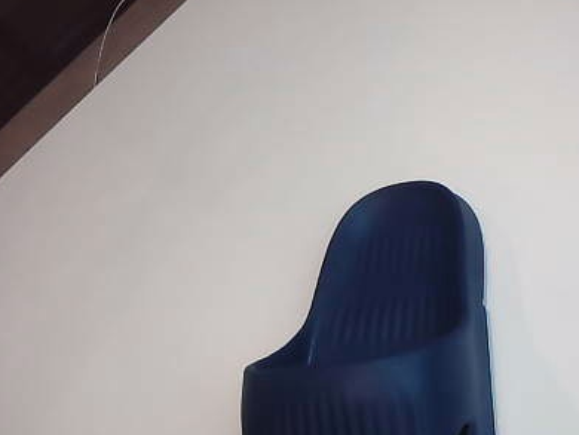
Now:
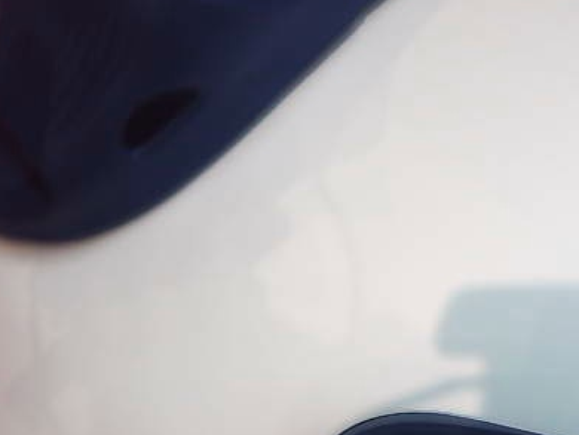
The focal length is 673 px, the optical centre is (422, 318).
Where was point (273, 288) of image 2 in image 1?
out of view
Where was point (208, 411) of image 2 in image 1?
out of view
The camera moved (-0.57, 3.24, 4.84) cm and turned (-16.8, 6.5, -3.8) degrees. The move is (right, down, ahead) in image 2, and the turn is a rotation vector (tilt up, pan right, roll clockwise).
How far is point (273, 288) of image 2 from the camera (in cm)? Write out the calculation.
Same point in image 1: out of view, so can't triangulate
Estimated depth ≈ 27.6 cm
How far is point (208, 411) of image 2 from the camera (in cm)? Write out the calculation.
Same point in image 1: out of view, so can't triangulate
Estimated depth ≈ 26.8 cm
